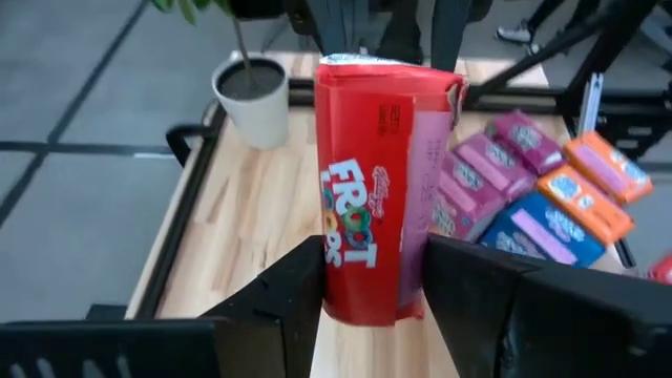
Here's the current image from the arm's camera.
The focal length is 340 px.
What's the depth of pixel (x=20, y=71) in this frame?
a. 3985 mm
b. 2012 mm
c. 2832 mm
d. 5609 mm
b
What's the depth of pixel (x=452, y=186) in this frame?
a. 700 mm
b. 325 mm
b
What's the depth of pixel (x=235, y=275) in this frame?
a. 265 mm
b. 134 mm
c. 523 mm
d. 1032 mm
c
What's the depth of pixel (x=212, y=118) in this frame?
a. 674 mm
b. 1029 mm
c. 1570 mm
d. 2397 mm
a
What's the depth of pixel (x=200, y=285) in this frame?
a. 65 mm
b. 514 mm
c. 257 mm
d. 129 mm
b
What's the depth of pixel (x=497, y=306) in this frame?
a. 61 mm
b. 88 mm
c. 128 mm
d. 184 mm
a
